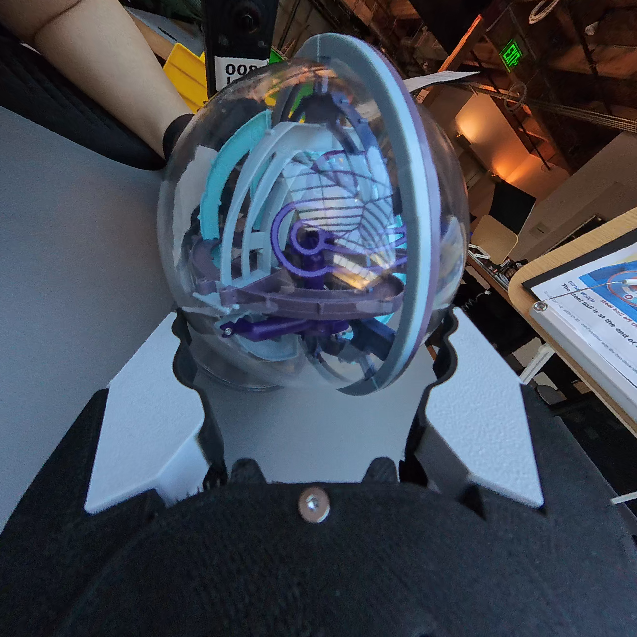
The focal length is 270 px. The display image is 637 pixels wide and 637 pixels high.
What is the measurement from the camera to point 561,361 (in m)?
1.39

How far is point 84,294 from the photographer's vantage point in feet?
0.55

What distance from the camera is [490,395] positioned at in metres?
0.08

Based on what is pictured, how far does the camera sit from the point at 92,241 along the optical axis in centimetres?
19.5

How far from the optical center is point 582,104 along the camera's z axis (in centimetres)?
463.8

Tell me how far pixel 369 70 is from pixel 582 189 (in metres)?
5.85

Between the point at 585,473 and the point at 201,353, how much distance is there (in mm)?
188

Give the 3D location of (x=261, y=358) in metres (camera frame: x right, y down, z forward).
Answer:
(-0.024, 0.017, 0.113)

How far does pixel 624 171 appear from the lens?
364.6cm

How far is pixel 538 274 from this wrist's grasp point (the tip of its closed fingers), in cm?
34.2

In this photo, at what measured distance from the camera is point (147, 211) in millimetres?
251

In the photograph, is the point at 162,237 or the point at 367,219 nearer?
the point at 367,219

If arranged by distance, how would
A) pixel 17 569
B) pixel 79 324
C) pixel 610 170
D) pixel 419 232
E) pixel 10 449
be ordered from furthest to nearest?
pixel 610 170 → pixel 79 324 → pixel 10 449 → pixel 419 232 → pixel 17 569

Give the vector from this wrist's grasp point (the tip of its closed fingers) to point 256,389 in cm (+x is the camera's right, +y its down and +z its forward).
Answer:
(-4.2, 6.4, 3.7)

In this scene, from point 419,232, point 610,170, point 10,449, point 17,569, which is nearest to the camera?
point 17,569

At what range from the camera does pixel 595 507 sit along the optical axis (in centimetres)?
5.3

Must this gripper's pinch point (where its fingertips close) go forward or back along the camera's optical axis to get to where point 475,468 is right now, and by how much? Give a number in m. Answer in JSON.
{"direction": "back", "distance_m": 0.094}

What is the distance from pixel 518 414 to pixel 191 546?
80mm

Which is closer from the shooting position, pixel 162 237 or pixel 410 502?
pixel 410 502

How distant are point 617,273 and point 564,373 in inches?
58.23

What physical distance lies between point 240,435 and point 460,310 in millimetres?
140

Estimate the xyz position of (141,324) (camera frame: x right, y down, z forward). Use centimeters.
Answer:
(-11.5, 0.4, 17.4)

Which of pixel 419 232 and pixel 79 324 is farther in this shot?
pixel 79 324

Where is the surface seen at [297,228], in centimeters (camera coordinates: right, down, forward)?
(-0.7, -3.2, 9.5)

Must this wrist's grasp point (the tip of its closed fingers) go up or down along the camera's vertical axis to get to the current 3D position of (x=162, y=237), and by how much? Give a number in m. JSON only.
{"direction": "up", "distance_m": 0.022}

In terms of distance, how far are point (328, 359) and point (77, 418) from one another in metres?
0.08

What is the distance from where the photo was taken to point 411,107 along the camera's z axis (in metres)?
0.08
